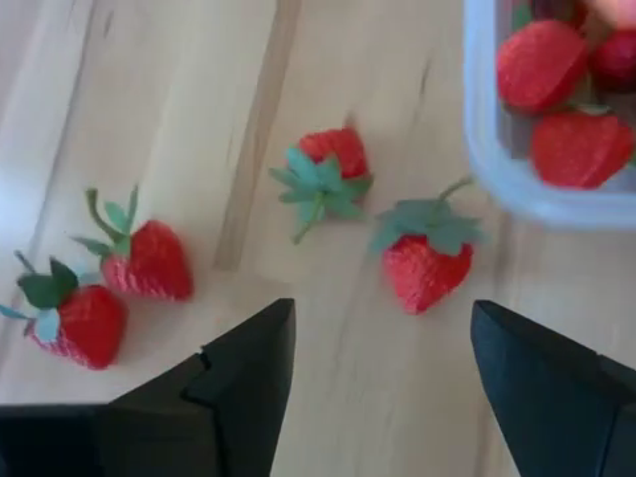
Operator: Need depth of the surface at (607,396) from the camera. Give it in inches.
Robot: About 2.3 inches.
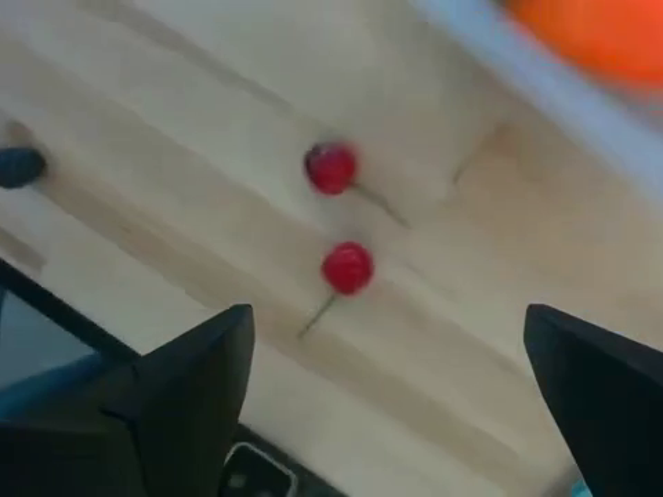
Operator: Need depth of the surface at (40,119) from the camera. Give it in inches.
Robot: About 9.7 inches.
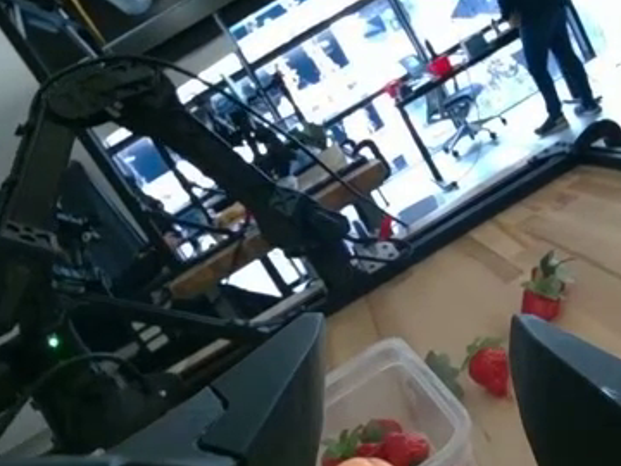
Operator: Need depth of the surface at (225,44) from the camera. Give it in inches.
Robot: About 159.8 inches.
